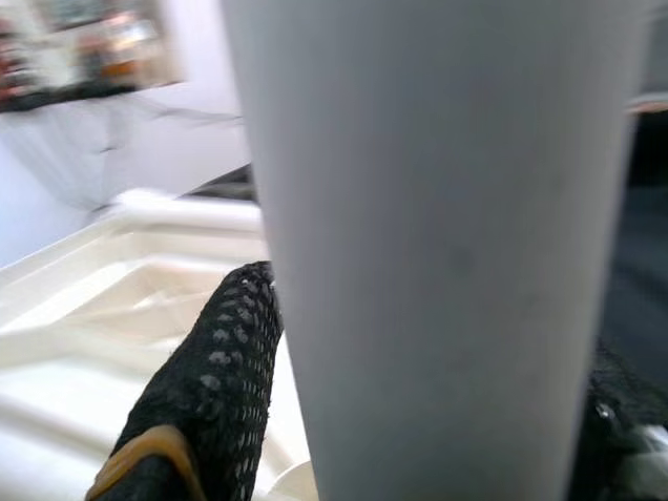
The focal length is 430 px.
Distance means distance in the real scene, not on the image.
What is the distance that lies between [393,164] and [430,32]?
12 mm

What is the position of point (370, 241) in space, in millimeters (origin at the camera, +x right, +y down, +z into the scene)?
(4, -1, 48)

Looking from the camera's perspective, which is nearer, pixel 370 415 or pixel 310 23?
pixel 310 23

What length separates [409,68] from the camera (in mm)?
39

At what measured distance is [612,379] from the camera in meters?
0.063

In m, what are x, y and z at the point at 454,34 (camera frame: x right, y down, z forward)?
(0.010, -0.019, 0.037)

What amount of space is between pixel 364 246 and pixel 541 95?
2.3 cm

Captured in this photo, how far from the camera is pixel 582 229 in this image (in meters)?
0.049

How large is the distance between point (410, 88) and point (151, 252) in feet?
1.564

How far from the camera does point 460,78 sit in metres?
0.039

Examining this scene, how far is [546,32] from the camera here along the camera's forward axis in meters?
0.036

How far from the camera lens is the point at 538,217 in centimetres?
4.4

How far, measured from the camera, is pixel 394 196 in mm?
45

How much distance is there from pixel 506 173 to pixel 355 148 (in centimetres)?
1.5

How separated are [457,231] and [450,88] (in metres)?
0.015

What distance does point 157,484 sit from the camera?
0.180ft

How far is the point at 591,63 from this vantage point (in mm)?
39

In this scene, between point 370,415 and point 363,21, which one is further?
point 370,415

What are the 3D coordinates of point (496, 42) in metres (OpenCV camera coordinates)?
(0.014, -0.018, 0.037)
